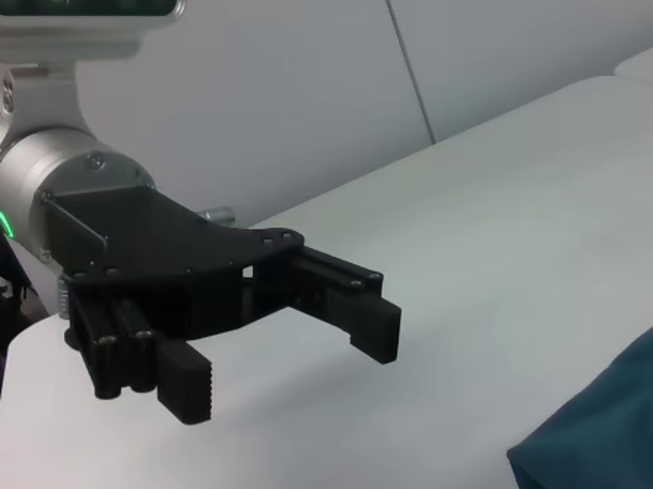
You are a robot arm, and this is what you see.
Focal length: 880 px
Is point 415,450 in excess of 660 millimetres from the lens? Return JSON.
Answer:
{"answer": false}
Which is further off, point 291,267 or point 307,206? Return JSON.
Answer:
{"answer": "point 307,206"}
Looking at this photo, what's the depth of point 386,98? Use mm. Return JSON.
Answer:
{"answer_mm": 869}
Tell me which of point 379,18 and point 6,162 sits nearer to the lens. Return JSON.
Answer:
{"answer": "point 6,162"}
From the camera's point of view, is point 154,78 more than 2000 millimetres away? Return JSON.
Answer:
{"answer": false}
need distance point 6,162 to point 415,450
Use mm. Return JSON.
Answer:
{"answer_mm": 226}
